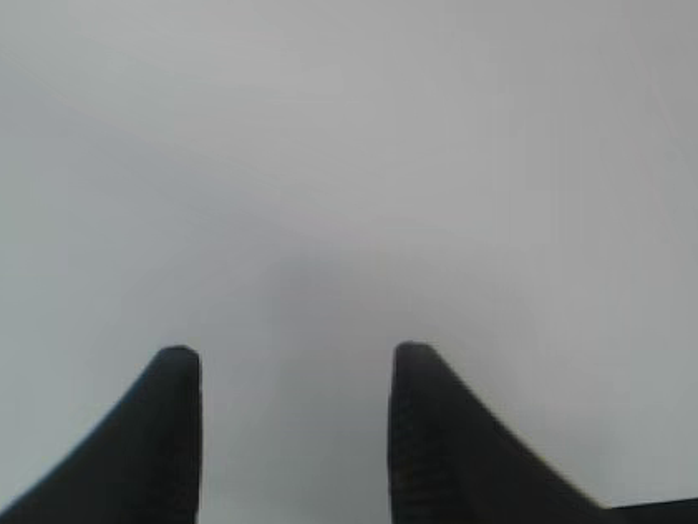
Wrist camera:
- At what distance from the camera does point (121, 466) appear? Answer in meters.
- Around 0.085 m
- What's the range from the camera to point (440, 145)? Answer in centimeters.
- Around 29.8 cm
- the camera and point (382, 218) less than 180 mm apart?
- No
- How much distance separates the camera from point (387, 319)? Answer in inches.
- Around 12.1 in
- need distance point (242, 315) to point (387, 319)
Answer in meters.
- Around 0.053 m
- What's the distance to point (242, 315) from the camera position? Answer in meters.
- Around 0.299 m
